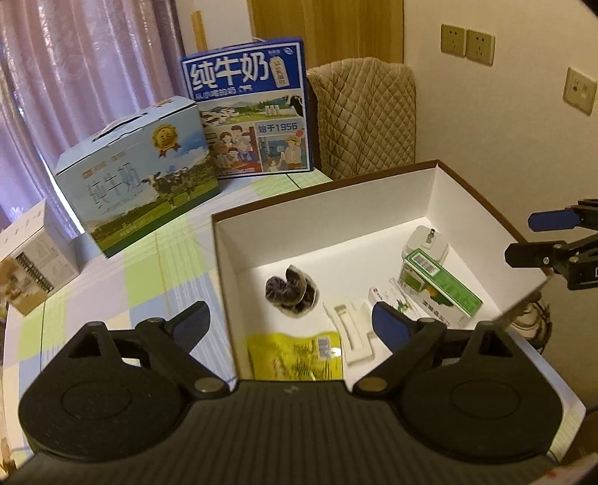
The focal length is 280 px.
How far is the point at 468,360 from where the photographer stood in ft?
0.20

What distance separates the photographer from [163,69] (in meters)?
1.02

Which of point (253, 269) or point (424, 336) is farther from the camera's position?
point (253, 269)

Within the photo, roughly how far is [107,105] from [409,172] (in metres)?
1.36

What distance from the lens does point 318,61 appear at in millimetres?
595

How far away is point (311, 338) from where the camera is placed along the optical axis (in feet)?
1.06

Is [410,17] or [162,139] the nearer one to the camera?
[162,139]

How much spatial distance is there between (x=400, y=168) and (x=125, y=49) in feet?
4.23

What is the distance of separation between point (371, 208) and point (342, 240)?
69mm

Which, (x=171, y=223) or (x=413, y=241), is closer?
(x=413, y=241)

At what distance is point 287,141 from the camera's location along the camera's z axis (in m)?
0.54

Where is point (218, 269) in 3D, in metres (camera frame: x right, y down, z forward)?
(-0.075, 0.032, 0.277)

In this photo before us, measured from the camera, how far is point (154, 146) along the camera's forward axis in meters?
0.42

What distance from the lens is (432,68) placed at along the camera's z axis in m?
0.66

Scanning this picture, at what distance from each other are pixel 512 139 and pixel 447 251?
1.582 ft

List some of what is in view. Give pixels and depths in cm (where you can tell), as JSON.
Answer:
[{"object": "clear wrapper", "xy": [292, 295]}, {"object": "checked counter", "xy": [150, 276], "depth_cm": 42.4}]

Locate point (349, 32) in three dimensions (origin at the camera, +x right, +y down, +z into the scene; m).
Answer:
(0.151, -0.544, 0.580)

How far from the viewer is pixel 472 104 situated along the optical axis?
60.9 centimetres
